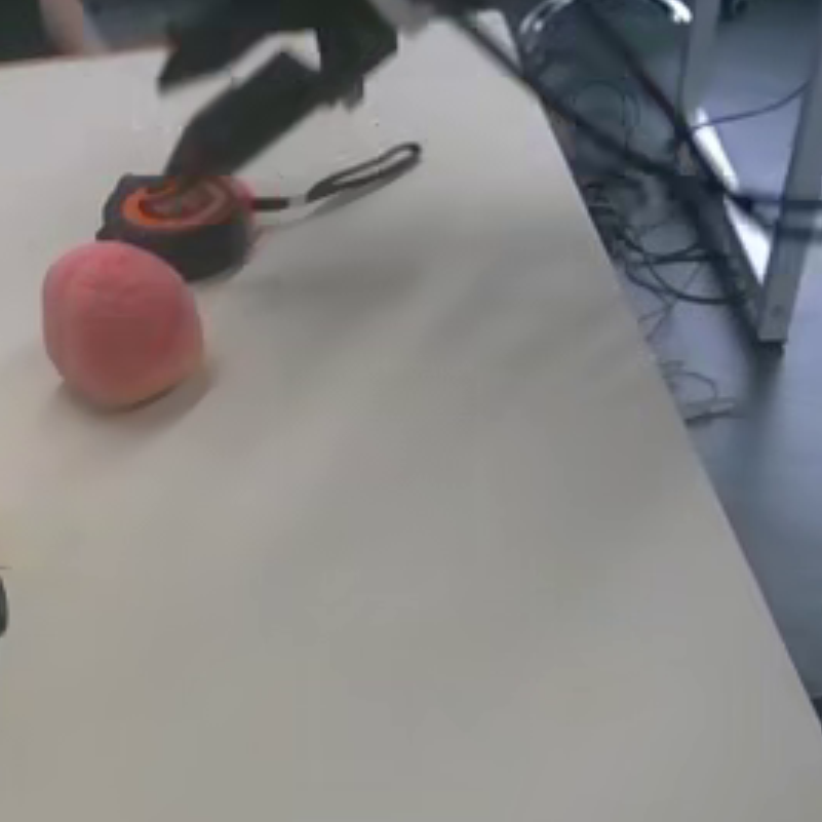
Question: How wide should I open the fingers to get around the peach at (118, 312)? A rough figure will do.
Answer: 6 centimeters

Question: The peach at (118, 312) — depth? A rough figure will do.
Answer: 43 centimeters

